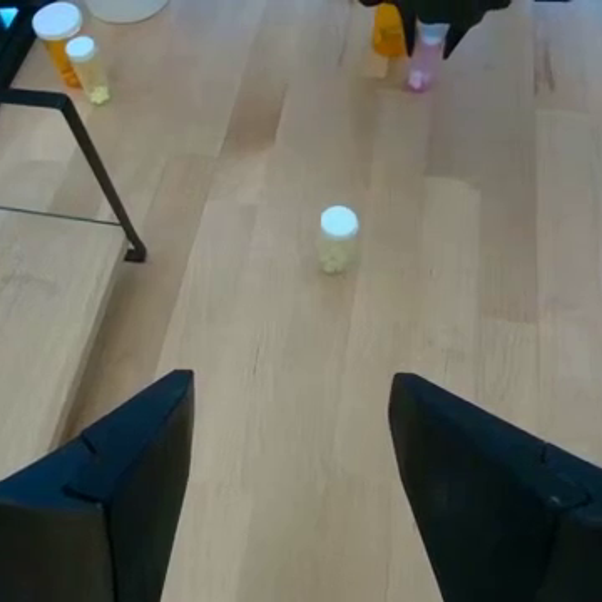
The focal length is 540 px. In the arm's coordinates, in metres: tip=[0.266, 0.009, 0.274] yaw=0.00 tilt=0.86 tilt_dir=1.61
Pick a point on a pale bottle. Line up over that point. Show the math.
Pale bottle: pixel (336, 238)
Where the gripper would land: (280, 542)
Offset right in the image ≈ 0.046 m
Offset up in the image ≈ 0.197 m
Image right, in the arm's axes = (cos(yaw), sin(yaw)) = (cos(0.00), sin(0.00)) = (1.000, 0.000)
Image up, in the arm's axes = (-sin(yaw), cos(yaw)) = (0.000, 1.000)
Move = offset right × image right + offset up × image up = 0.046 × (1.000, 0.000) + 0.197 × (0.000, 1.000) = (0.046, 0.197) m
Goal = tip + move = (0.266, 0.009) + (0.046, 0.197) = (0.312, 0.206) m
Length of the move = √(0.046² + 0.197²) = 0.202 m
Already lined up (within 0.02 m)? 0.202 ≥ 0.02, so no
